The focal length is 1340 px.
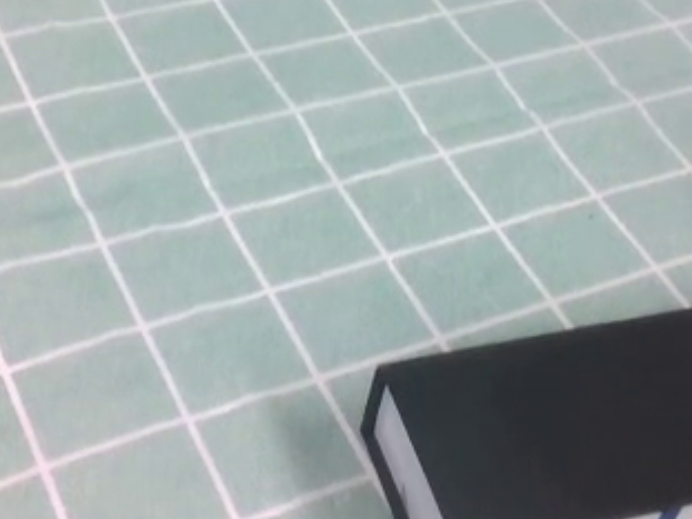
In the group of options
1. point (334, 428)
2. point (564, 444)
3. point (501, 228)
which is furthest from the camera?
point (501, 228)

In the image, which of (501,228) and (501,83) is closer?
(501,228)

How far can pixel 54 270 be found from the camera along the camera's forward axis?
46.1cm

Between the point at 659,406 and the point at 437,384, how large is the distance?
0.067 metres

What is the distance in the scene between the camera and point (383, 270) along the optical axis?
0.479m

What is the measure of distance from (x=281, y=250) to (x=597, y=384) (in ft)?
0.410

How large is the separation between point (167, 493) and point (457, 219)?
0.156m

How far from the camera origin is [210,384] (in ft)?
1.437

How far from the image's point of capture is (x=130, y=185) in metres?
0.491

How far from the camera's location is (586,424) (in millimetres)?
404

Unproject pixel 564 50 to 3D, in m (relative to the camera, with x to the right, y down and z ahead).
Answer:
(0.093, -0.090, 0.573)

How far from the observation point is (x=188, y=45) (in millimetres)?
546

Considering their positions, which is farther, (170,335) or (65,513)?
(170,335)

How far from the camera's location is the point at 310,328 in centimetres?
45.8

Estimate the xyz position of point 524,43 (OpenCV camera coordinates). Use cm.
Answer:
(7.6, -9.3, 57.3)

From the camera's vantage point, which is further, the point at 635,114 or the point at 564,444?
the point at 635,114

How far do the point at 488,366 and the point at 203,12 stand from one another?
0.226 meters

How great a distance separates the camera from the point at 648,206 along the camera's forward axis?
1.695 ft

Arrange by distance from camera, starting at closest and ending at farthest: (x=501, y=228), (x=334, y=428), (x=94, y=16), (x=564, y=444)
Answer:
(x=564, y=444) < (x=334, y=428) < (x=501, y=228) < (x=94, y=16)

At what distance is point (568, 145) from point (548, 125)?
0.013m

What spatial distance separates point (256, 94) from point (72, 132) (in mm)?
75

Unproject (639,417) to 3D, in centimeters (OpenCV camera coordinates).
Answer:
(8.7, 4.7, 40.8)

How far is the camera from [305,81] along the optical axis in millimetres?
540
